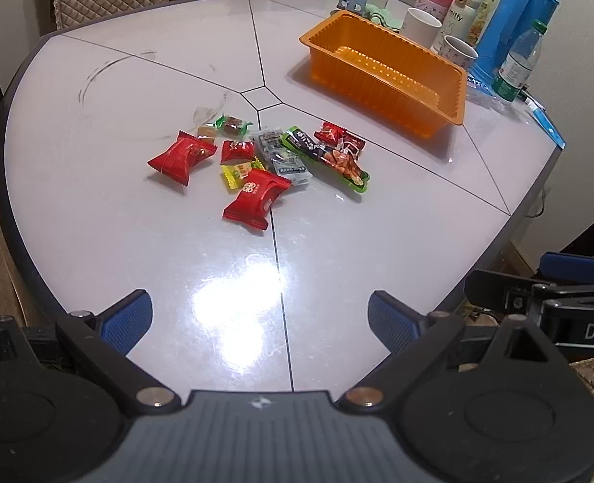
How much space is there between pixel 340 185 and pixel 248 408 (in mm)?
395

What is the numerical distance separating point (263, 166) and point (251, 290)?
0.497ft

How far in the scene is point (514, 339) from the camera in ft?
0.27

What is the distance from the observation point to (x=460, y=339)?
0.09 meters

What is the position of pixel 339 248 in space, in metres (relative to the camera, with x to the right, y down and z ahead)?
(0.047, 0.008, 0.391)

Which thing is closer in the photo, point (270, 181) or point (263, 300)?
point (263, 300)

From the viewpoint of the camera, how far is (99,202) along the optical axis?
1.126ft

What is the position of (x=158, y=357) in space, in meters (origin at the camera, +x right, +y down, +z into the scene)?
(-0.118, 0.104, 0.288)

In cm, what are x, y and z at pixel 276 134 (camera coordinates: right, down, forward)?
(-2.4, -12.9, 41.9)

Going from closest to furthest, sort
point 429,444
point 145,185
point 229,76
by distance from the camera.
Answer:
point 429,444, point 145,185, point 229,76

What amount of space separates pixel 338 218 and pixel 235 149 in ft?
0.47

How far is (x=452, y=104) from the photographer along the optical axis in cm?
52.3

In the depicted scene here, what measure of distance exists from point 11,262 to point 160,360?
19.1 cm

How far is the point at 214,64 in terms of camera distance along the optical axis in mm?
509

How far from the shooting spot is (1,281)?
53.9 cm

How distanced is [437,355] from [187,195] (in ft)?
1.13

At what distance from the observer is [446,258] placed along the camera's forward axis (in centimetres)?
42.1

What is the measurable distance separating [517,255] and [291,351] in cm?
153.7

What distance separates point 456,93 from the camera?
1.762 ft

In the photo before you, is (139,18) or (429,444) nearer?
(429,444)

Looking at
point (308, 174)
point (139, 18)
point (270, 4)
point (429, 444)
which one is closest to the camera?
point (429, 444)

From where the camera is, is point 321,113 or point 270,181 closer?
point 270,181

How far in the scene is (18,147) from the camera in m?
0.35
